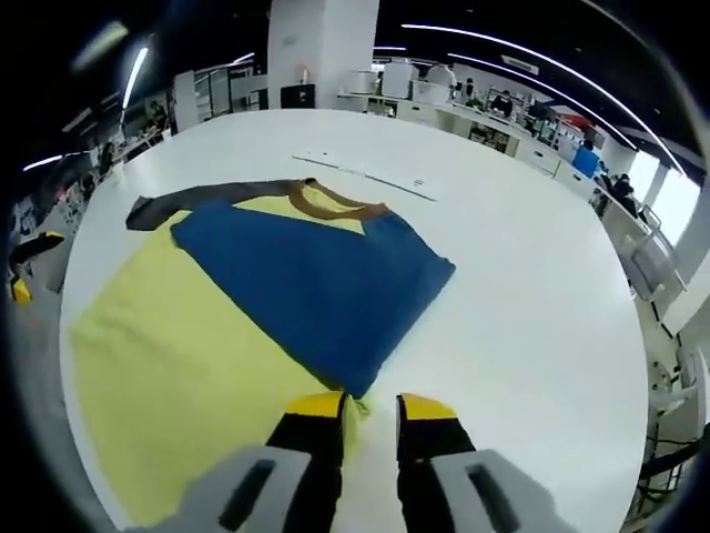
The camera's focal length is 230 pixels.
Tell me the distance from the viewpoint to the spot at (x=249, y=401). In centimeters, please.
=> 12.1 cm
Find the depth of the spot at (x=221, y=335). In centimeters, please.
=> 14.7 cm
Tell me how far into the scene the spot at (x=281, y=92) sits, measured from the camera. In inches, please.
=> 74.8 in
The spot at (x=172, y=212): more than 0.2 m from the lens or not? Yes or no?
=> Yes
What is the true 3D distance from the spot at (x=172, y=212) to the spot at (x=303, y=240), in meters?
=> 0.261 m
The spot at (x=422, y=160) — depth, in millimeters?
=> 413 mm
